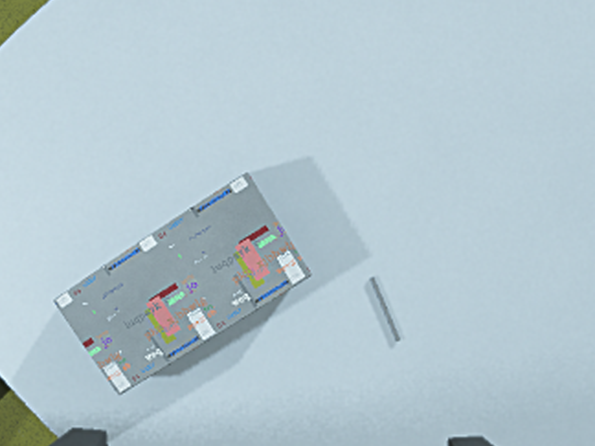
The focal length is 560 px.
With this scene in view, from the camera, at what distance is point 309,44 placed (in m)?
0.356

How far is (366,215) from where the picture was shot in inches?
14.43

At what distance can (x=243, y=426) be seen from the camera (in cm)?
36.7

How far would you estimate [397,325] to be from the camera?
0.373m

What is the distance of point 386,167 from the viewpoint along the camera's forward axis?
1.201ft

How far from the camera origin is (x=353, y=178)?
36.4 cm

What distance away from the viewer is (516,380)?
0.386 meters
